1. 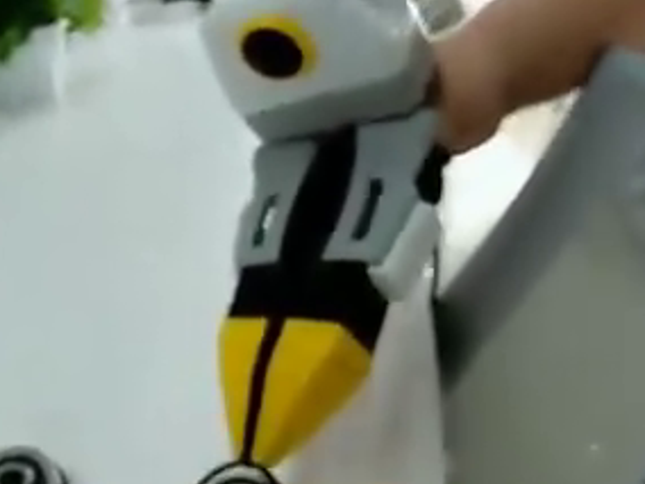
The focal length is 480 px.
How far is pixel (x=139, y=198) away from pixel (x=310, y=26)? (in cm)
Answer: ~28.3 cm.
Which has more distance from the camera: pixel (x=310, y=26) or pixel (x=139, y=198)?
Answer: Pixel (x=139, y=198).
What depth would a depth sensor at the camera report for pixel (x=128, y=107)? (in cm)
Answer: ~62.0 cm.
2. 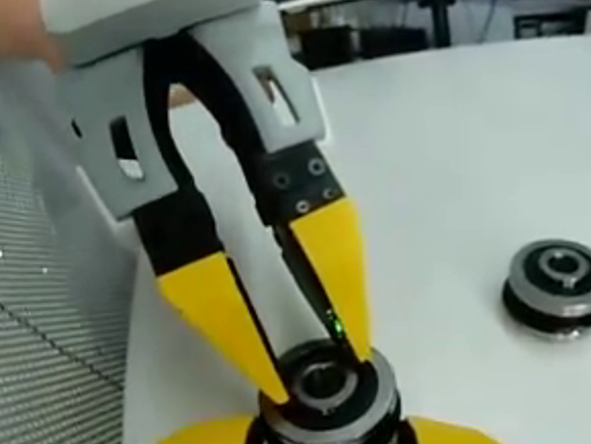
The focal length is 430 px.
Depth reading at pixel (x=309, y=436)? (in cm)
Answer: ~10.8 cm.
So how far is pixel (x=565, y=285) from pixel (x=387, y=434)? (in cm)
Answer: ~8.0 cm.
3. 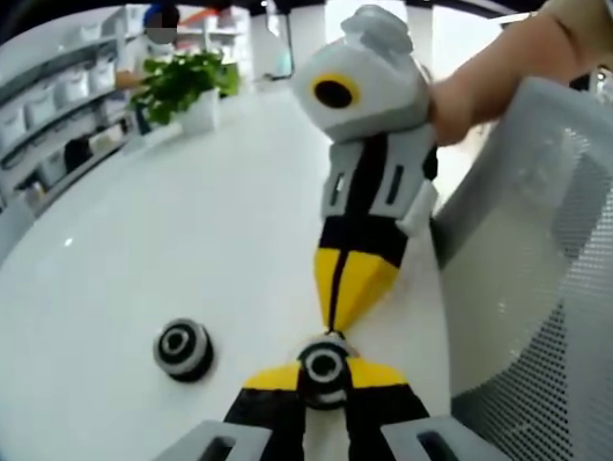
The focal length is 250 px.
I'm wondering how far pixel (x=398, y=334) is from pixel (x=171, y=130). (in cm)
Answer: ~112.4 cm.
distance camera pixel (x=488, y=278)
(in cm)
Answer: ~16.4 cm.
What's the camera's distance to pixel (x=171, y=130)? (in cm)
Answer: ~90.2 cm.
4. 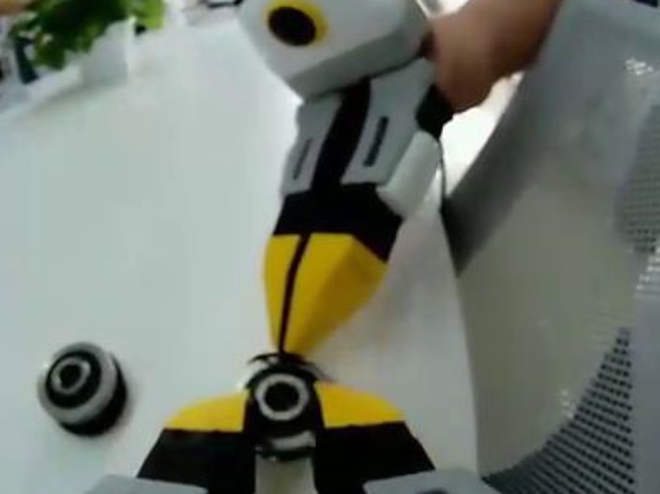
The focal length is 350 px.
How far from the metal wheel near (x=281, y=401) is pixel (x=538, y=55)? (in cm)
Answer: ~24.2 cm.
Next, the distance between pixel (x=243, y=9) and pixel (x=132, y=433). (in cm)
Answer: ~19.5 cm.
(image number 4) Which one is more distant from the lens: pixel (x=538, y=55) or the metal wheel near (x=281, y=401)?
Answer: Pixel (x=538, y=55).
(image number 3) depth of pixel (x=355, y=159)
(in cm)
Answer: ~15.4 cm.
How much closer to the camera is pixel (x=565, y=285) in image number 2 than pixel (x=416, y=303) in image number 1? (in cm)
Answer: 15.9 cm.
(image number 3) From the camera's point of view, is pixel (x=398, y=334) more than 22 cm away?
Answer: No.
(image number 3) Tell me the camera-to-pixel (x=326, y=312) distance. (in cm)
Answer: ~14.2 cm.
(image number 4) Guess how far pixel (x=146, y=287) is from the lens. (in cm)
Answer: ~18.2 cm.
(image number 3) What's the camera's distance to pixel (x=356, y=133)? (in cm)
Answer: ~14.6 cm.
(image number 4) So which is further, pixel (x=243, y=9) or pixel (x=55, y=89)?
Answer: Pixel (x=55, y=89).
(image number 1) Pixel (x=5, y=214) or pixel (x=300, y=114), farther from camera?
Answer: Pixel (x=5, y=214).
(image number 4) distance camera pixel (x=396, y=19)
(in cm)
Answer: ~12.2 cm.
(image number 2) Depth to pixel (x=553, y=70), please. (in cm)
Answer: ~43.3 cm.
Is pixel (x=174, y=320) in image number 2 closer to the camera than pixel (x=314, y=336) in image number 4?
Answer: No.
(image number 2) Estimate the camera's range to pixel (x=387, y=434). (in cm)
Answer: ~11.3 cm.
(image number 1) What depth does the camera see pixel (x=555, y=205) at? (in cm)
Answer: ~23.7 cm.
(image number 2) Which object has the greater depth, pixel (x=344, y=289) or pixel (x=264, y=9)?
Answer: Pixel (x=264, y=9).
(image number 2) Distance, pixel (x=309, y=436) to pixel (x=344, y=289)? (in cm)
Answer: ~4.3 cm.
